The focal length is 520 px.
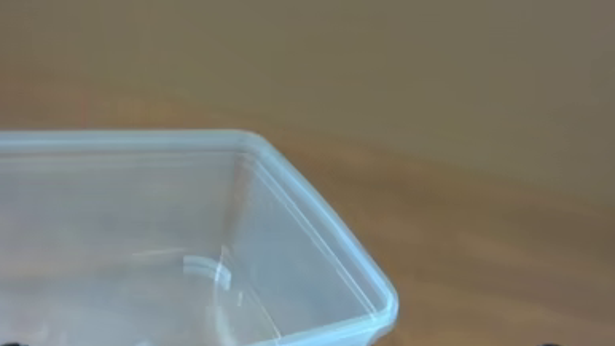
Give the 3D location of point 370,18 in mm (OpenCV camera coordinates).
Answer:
(67, -167, 568)

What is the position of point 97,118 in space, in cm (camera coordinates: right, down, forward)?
(-22.5, -5.8, 54.7)

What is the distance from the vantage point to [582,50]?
0.588m

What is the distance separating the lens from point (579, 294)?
1.590ft

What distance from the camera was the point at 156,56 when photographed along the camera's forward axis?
58.6cm

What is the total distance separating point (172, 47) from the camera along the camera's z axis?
580 millimetres

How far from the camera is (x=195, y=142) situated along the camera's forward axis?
0.358m

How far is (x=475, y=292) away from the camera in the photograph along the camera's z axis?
0.445m

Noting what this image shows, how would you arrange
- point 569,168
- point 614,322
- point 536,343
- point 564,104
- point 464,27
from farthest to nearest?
point 569,168, point 564,104, point 464,27, point 614,322, point 536,343

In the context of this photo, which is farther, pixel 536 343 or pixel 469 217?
pixel 469 217

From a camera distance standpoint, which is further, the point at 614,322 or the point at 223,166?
the point at 614,322

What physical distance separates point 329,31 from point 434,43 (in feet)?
0.386

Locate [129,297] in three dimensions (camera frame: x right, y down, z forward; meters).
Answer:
(-0.120, 0.084, 0.342)

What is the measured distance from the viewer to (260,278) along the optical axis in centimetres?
36.7

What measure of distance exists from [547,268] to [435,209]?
0.121m

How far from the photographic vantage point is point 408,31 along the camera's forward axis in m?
0.575

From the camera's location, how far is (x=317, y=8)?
56.2 cm

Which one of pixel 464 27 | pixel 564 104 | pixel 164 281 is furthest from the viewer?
pixel 564 104

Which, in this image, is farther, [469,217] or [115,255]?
[469,217]

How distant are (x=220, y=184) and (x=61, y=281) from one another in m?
0.127

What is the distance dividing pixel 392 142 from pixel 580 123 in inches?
8.86

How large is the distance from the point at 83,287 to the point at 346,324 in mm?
200

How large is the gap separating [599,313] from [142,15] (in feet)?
1.777
